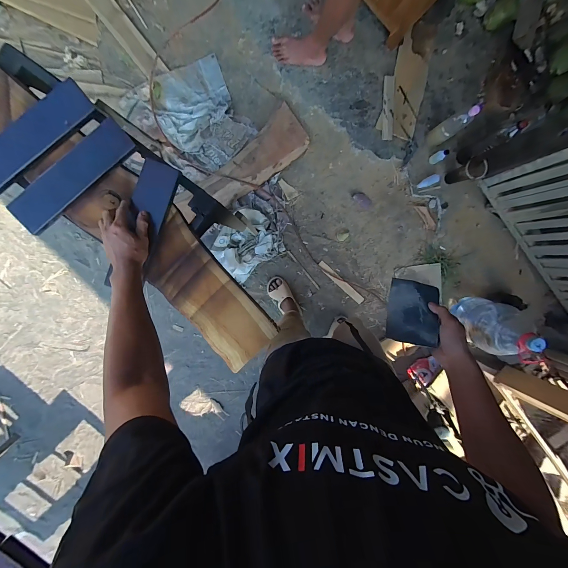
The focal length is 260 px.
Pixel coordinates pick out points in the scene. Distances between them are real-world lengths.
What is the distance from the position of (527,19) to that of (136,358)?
82.41 inches

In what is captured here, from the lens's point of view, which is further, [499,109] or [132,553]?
[499,109]

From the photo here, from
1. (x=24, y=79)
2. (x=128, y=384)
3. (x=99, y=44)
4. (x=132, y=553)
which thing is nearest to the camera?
(x=132, y=553)

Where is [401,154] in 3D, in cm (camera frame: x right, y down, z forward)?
(57.8, -63.5, 126.4)

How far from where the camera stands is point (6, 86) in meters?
0.550

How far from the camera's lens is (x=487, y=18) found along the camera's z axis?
3.924 ft

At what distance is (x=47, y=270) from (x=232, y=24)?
149.3 cm

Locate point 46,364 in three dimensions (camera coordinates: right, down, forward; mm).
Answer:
(-1257, 428, 1366)

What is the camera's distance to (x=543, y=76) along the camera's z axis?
1.238 m

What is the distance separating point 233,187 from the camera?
1304 millimetres

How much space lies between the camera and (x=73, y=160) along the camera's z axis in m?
0.583

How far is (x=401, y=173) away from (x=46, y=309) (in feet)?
6.409

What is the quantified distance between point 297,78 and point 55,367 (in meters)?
1.902

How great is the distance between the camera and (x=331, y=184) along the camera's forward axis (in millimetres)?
1356

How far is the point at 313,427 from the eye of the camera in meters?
0.269

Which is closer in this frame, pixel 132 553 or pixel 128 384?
pixel 132 553

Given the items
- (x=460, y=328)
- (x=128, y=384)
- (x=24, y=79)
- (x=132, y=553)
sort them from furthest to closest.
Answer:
(x=24, y=79) → (x=460, y=328) → (x=128, y=384) → (x=132, y=553)

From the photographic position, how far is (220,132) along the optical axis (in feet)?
4.279

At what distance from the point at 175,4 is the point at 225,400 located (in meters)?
1.966

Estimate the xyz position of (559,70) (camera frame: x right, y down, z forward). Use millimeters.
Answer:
(1318, -1021, 1234)

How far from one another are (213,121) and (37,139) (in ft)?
2.946

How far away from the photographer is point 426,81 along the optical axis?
1.251 metres

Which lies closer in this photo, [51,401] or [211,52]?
[211,52]
